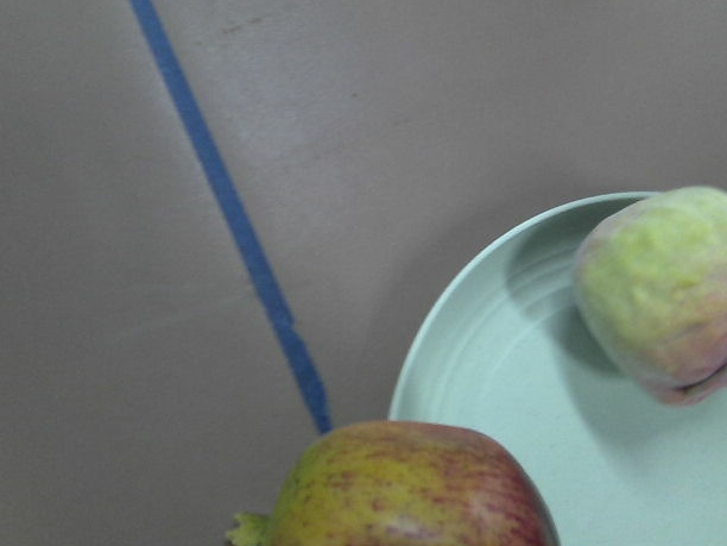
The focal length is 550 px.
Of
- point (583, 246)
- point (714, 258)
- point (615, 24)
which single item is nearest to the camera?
point (714, 258)

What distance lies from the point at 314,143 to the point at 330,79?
0.04m

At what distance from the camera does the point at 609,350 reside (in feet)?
0.67

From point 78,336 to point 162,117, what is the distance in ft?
0.35

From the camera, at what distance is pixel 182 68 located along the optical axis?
0.27 metres

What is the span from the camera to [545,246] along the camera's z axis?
23.4 centimetres

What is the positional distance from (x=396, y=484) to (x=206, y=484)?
12.7 cm

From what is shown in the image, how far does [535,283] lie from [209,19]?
203 mm

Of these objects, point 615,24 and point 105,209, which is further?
point 615,24

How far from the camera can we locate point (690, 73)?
0.28m

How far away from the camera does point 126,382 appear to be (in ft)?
0.75

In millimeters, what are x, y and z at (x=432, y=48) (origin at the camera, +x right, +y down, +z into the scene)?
(35, -114, 277)

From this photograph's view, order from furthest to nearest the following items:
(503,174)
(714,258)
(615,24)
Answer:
(615,24)
(503,174)
(714,258)

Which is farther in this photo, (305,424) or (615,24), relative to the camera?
(615,24)

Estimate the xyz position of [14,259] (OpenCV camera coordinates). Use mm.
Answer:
(-152, -6, 238)

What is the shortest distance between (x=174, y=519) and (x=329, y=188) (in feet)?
0.51

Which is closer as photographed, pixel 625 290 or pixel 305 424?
pixel 625 290

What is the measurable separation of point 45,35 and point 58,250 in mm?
110

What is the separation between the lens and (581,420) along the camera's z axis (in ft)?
0.76

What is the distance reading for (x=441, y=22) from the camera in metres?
0.28

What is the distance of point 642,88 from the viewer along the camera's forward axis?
280mm

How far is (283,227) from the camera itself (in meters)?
0.25

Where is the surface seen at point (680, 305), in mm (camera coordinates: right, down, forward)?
(103, 10, 179)
